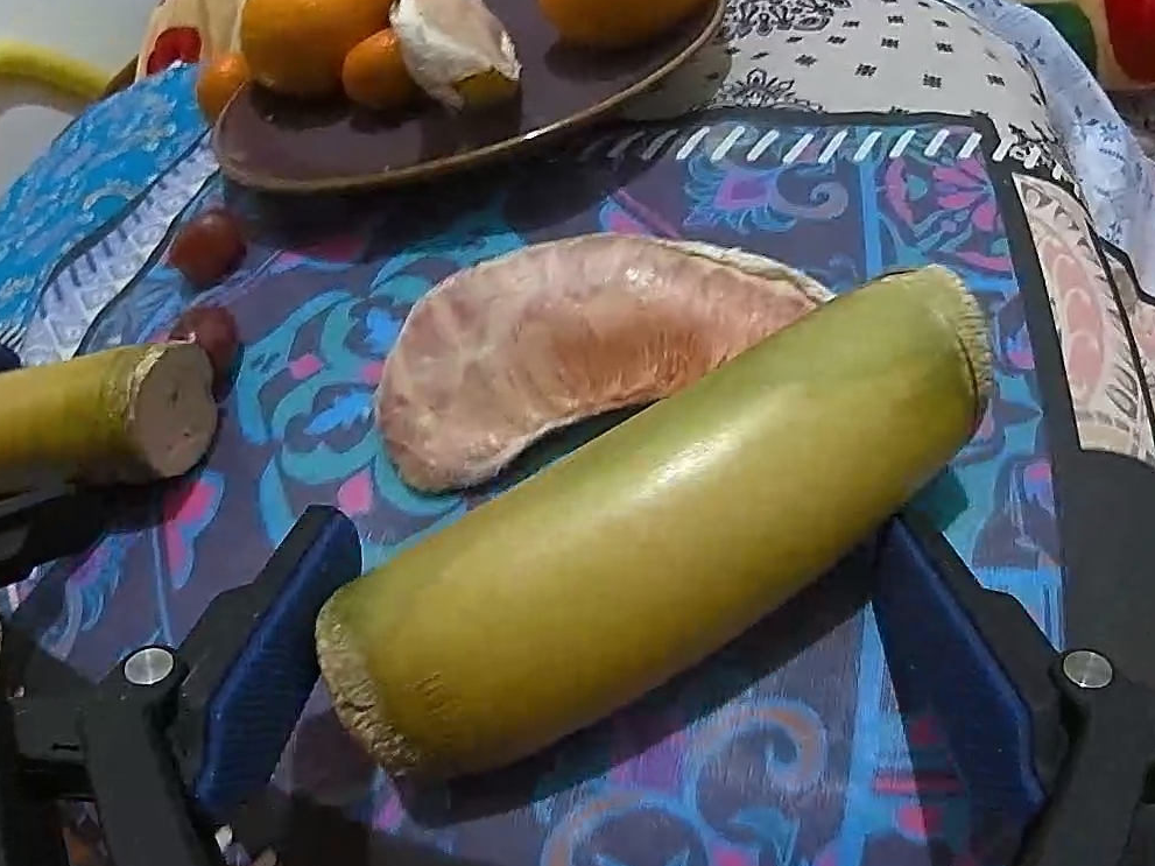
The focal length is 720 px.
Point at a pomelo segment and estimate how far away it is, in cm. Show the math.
Pixel: (561, 353)
Edge pixels: (377, 421), (738, 250)
Size in pixels = √((738 − 377)² + (421 − 250)²) = 399 px
True size ≈ 8.2 cm
Distance from the camera = focal length × true size / size in pixels = 720 × 8.2 / 399 = 14.8 cm
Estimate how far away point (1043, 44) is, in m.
0.33
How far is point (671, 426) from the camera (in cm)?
10.0
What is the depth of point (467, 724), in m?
0.08
